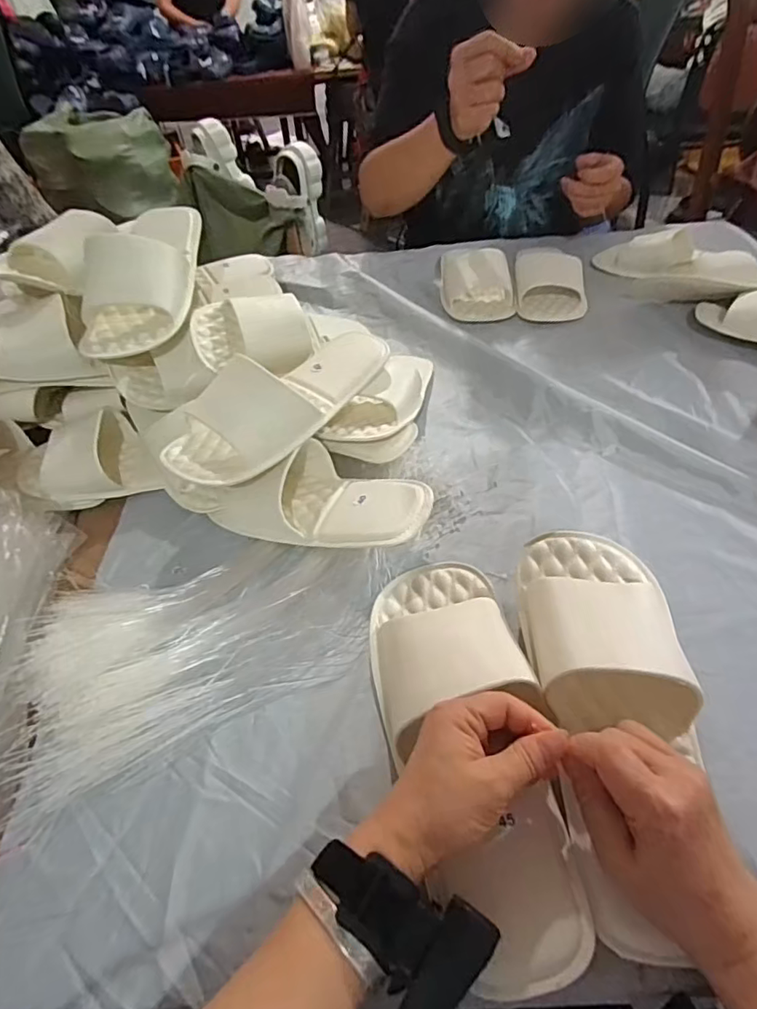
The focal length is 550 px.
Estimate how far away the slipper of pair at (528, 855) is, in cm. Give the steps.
Edge pixels: (416, 568), (550, 992)
Real size ≈ 30.0 cm
Apparent size = √((550 − 416)² + (992 − 568)²) = 445 px
Depth = focal length × real size ÷ apparent size = 550 × 30.0 ÷ 445 = 37.1 cm
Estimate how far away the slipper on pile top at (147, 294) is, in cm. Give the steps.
Edge pixels: (143, 214), (143, 354)
Real size ≈ 16.1 cm
Apparent size = 354 − 214 = 140 px
Depth = focal length × real size ÷ apparent size = 550 × 16.1 ÷ 140 = 63.2 cm
